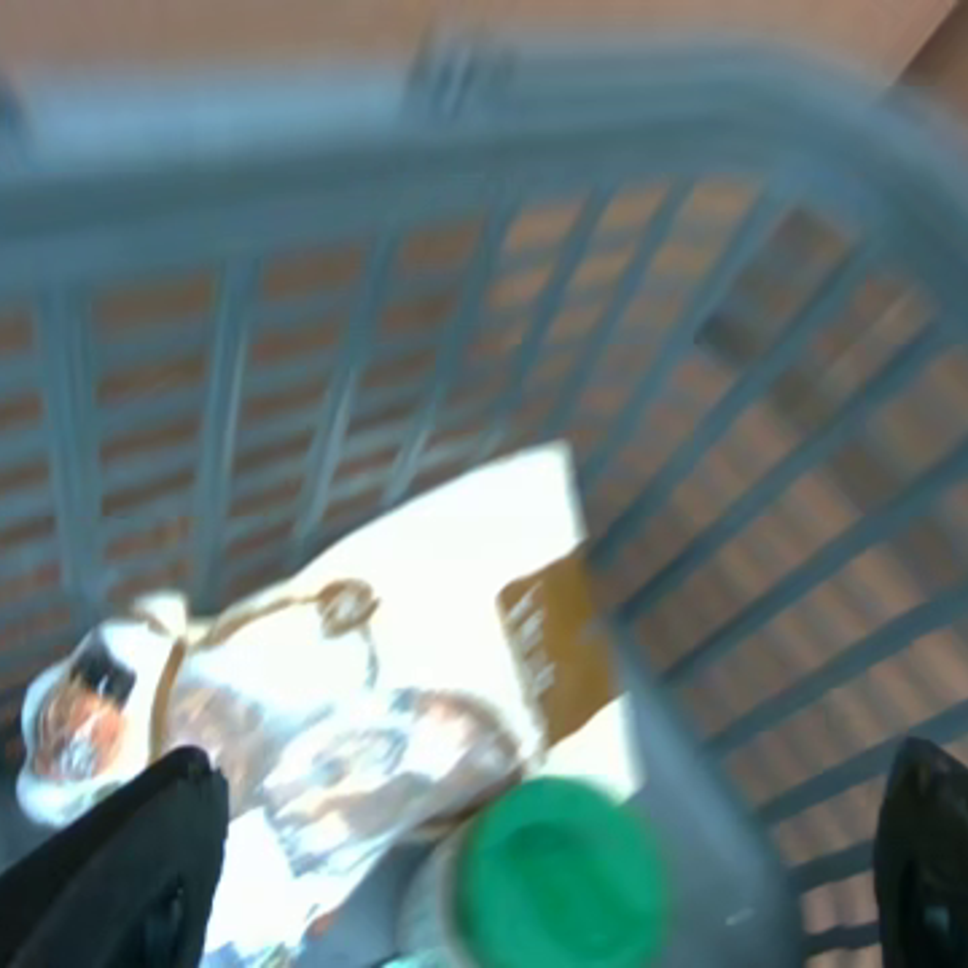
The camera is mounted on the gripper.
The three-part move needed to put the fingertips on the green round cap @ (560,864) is 1.2 centimetres to the right, 15.6 centimetres down and 12.4 centimetres forward.
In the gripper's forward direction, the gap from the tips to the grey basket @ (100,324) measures 10.3 centimetres.
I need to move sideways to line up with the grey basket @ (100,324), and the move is 8.6 centimetres to the left.
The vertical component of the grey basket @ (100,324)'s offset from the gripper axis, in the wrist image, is 2.4 centimetres up.
